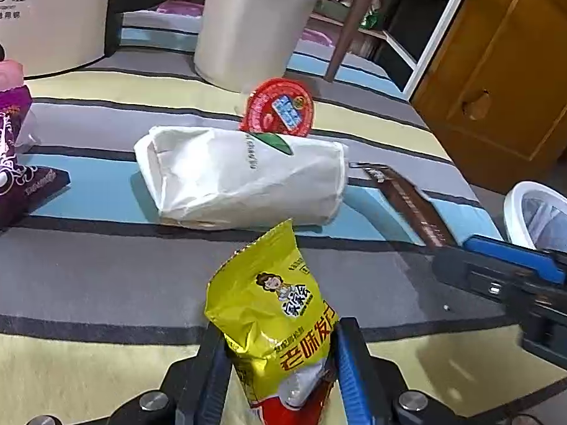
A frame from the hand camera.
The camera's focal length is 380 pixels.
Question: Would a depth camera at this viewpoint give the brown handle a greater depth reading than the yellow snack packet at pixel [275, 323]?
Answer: yes

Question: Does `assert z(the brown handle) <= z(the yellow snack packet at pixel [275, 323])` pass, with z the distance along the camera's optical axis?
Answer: no

